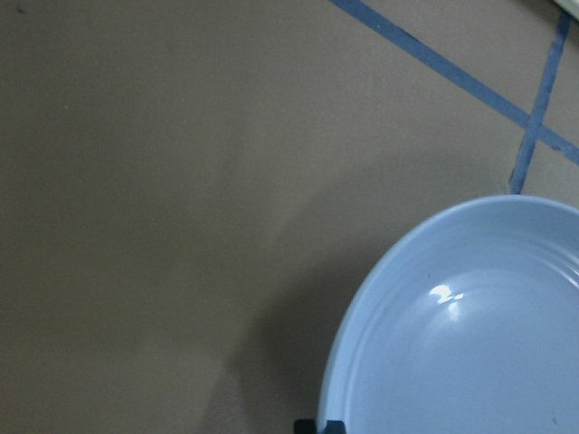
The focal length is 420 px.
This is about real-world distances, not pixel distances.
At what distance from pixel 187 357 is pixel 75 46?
0.153 meters

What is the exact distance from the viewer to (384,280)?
0.182m

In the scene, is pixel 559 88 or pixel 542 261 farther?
pixel 559 88

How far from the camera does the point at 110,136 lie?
0.194 metres

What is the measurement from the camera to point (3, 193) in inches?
7.03

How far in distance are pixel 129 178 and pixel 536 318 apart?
21.4 centimetres

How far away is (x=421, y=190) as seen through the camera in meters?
0.248

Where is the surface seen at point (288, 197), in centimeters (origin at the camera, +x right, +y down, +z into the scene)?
(-0.1, -1.2, 22.1)

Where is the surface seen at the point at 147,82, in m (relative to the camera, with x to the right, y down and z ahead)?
(-0.068, -0.065, 0.201)

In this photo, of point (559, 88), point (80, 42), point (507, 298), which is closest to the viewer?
point (80, 42)

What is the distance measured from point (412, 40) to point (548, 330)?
6.97 inches

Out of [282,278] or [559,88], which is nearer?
[282,278]

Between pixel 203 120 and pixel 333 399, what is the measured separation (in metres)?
0.141

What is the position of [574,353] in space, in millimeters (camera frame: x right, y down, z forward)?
(147, 69, 216)

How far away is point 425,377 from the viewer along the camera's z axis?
0.195m

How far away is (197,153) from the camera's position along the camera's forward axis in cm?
20.7

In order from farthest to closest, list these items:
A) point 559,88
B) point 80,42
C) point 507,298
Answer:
1. point 559,88
2. point 507,298
3. point 80,42

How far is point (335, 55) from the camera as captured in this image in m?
0.233

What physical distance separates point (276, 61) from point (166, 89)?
6.0 cm

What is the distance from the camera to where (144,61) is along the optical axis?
20.1cm

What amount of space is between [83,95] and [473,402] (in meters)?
0.230

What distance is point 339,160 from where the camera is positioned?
9.12 inches
